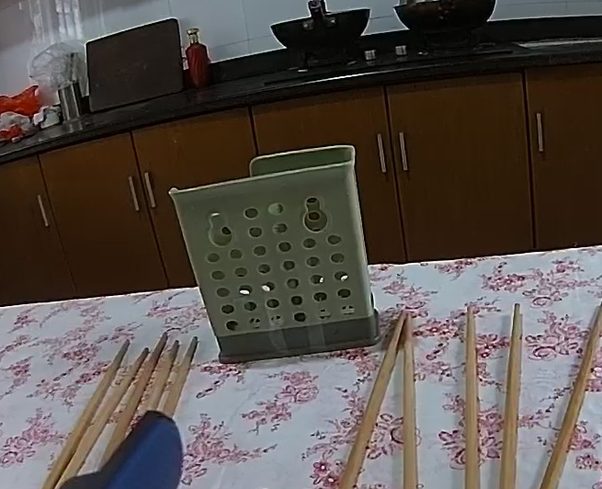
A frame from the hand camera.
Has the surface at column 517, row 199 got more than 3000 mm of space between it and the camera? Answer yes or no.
no
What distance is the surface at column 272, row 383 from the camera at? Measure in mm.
390 mm
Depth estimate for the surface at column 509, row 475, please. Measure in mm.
257 mm
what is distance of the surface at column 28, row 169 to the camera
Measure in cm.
169.1 cm
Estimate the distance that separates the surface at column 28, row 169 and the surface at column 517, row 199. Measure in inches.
59.7 in
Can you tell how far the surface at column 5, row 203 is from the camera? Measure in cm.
174.9 cm
